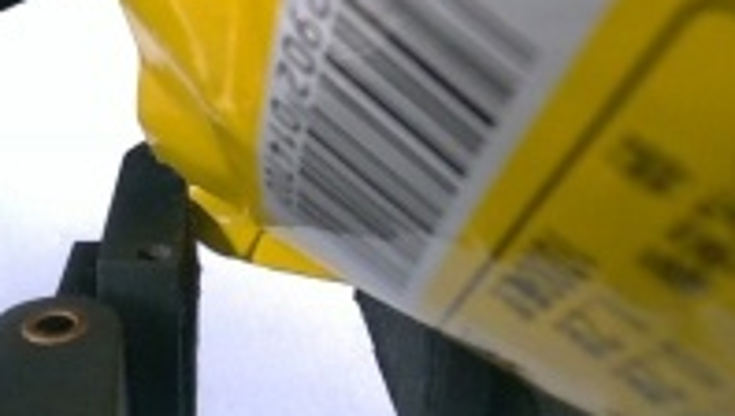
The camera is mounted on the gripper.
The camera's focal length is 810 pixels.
Input: If I'm looking through this camera, how far away is the point at <98, 362>?
Output: 6.5 cm
Input: Estimate the distance between the camera and the point at <387, 198>.
Output: 6.4 cm
Input: Depth reading at the point at <83, 380>?
Output: 6.3 cm
Input: How far apart are the point at <387, 198> and the point at <98, 98> in real space, point to point?
Output: 27.7 cm
Input: For the point at <98, 98> and the point at <272, 343>, which is farther from the camera?
Output: the point at <98, 98>
